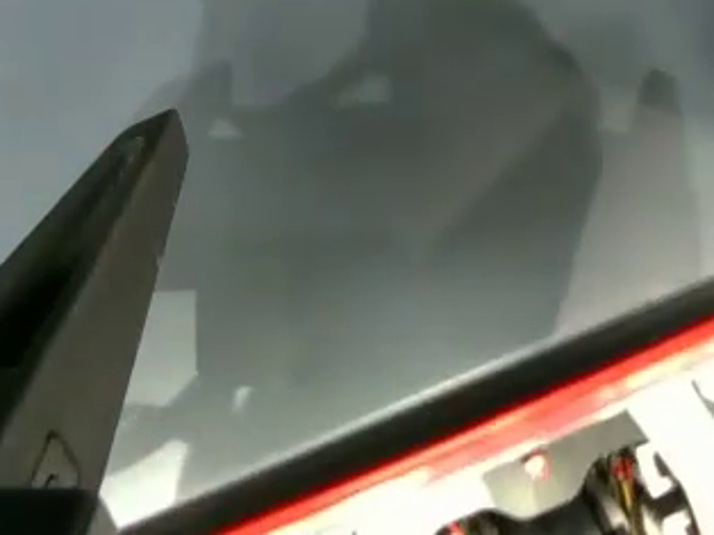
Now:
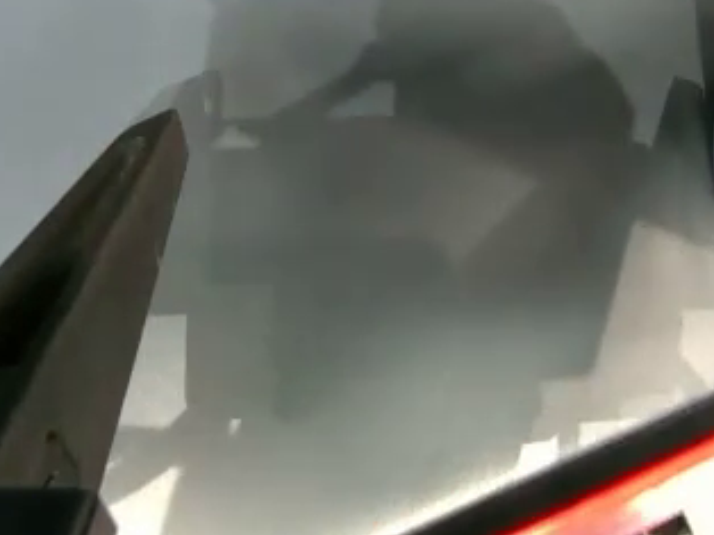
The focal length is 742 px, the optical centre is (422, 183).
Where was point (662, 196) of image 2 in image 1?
[690, 99]
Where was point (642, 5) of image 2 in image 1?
out of view
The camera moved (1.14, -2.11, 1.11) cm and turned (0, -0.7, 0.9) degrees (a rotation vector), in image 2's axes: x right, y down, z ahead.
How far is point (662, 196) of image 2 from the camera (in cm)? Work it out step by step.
Match in image 1: (690, 99)
Lens distortion: small
Corrected for the turn = (690, 99) rotated by (0, 0.7, -0.9) degrees = (699, 94)
Parallax in y = 94 - 196 = -102 px
Pixels from centre = 94 - 183 = -89 px
Depth = (focal length * move down - pixels from centre * move ahead) / parallax = (742 * (-2.11) - (-89) * 1.11) / (-102) = (-1565.62 - (-98.79)) / (-102) = -1466.83 / (-102) = 14.4 cm
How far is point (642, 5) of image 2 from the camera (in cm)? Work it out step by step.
Match in image 1: out of view, so can't triangulate
Depth: about 14.5 cm
